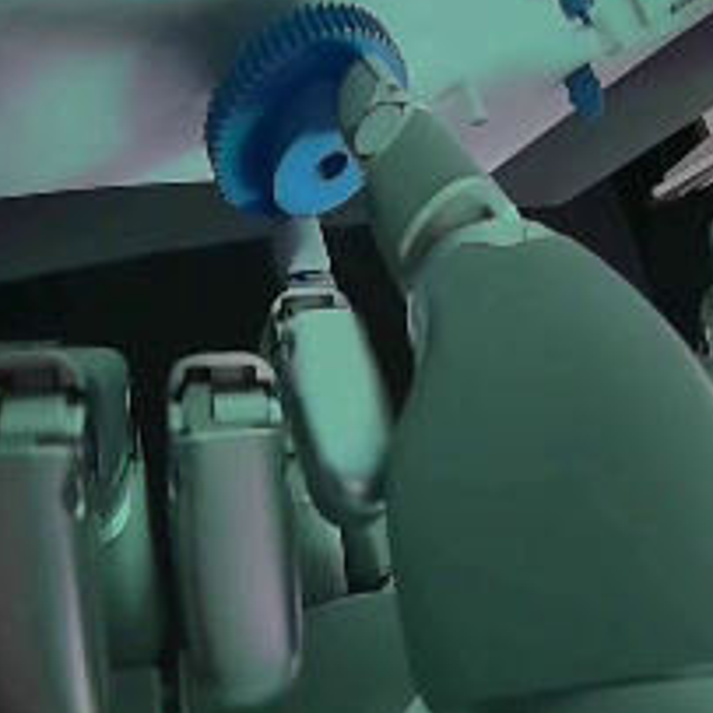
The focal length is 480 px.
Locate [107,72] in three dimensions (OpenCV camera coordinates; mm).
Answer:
(-72, -62, 114)

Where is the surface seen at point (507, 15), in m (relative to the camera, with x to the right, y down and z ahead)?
(0.060, -0.112, 0.167)

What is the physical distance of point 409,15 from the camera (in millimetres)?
148

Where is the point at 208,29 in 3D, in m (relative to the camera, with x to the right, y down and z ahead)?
(-0.044, -0.073, 0.118)

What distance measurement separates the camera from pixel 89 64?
10.8 cm

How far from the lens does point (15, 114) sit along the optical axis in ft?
0.36

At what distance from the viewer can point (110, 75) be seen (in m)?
0.12

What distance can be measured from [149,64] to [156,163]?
0.166 feet

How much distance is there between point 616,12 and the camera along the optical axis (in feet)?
0.61

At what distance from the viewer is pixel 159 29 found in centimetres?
11.0

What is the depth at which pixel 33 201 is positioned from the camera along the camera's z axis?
15.2cm

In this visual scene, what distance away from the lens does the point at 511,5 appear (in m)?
0.16

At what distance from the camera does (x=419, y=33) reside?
0.521ft
